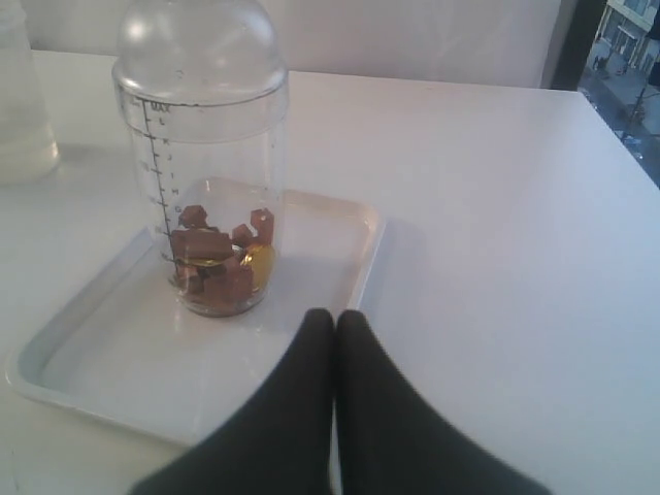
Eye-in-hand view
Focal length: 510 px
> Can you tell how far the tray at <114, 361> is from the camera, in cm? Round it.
The tray at <114, 361> sits about 30 centimeters away.
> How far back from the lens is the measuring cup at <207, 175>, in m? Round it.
Roughly 0.26 meters from the viewpoint.
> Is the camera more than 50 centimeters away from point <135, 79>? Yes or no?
no
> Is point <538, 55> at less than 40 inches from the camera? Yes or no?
yes
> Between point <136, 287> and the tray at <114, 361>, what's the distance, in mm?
About 64 millimeters.
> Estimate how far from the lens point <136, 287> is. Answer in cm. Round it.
35 centimeters, roughly.
